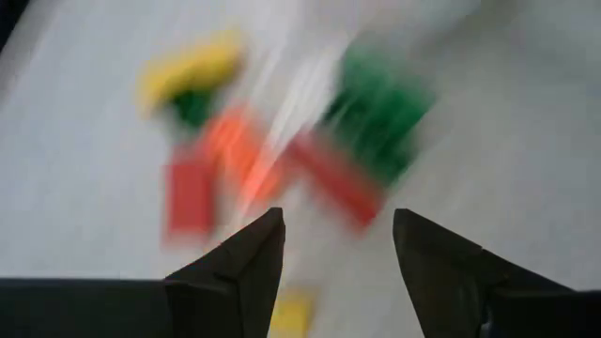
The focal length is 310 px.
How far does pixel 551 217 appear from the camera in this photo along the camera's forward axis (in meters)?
0.20

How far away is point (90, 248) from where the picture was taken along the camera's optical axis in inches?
8.56

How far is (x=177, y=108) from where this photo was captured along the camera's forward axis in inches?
8.18

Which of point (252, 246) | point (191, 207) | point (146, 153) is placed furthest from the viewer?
point (146, 153)

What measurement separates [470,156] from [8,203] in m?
0.34

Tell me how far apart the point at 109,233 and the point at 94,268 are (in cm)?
2.7

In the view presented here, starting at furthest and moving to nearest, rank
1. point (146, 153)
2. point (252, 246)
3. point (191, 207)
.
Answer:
point (146, 153) → point (191, 207) → point (252, 246)

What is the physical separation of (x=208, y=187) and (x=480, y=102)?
200 millimetres

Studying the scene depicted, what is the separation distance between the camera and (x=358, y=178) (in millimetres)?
197

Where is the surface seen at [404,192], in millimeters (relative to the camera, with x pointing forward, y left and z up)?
(212, -70, -14)

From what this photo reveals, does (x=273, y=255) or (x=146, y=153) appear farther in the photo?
(x=146, y=153)

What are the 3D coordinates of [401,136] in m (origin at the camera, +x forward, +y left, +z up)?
(0.193, -0.063, 0.023)

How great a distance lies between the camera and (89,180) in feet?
0.73

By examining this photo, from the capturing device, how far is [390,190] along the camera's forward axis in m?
0.21

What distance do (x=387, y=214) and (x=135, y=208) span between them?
18.0cm

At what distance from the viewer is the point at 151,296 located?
3.6 cm

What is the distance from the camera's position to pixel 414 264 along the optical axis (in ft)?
0.29

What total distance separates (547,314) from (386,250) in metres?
0.17

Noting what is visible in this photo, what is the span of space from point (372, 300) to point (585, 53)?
0.23 meters

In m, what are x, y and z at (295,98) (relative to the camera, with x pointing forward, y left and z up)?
(0.223, 0.006, 0.054)

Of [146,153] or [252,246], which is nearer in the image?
[252,246]

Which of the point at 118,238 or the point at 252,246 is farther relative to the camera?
the point at 118,238

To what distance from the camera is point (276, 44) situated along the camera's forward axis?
0.23m
